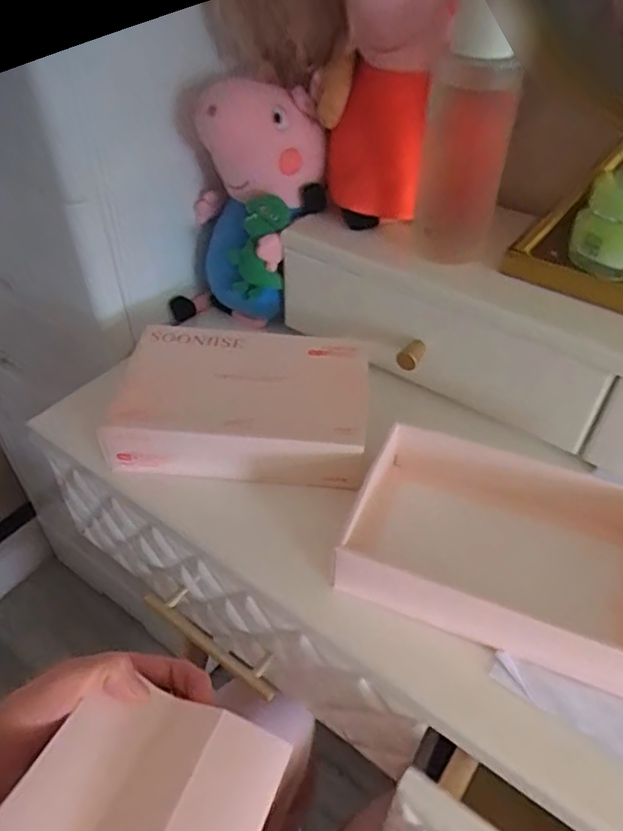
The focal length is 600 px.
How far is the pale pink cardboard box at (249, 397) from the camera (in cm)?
50.3
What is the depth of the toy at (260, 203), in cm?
56.7
